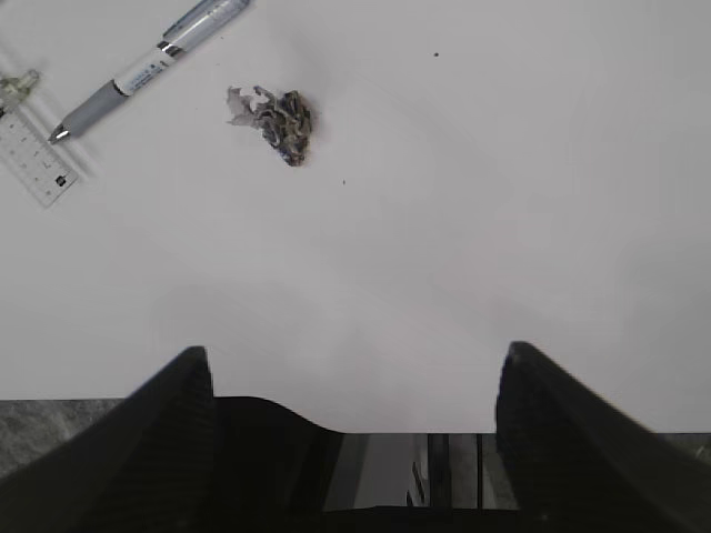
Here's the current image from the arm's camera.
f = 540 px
> Is the separation between point (x=430, y=422) and the camera under 190 mm? Answer yes or no.
No
> Is the separation between point (x=22, y=380) and the camera under 600 mm? Answer yes or no.
Yes
> Is the separation between point (x=12, y=273) and the camera under 500 mm? Answer yes or no.
Yes
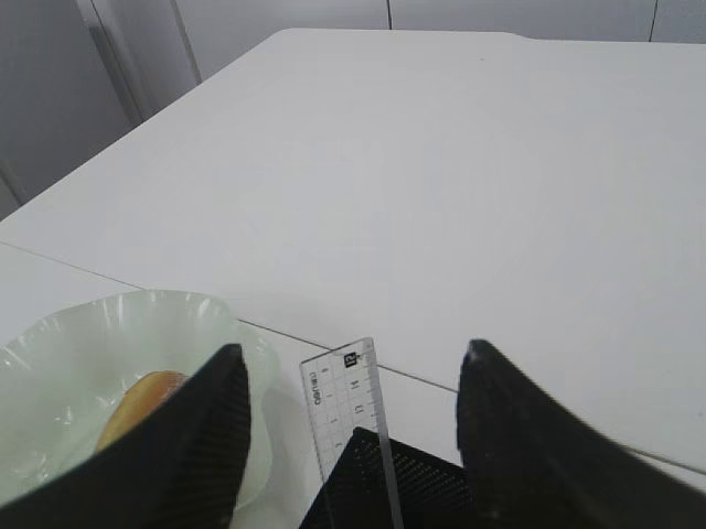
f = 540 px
> Is the separation between point (x=682, y=331) and the camera under 200 mm? Answer yes or no.
No
> Is the separation between point (x=557, y=146) and the camera under 300 mm? Answer yes or no.
No
> Is the separation between point (x=274, y=196) and the camera under 300 mm? Answer yes or no.
No
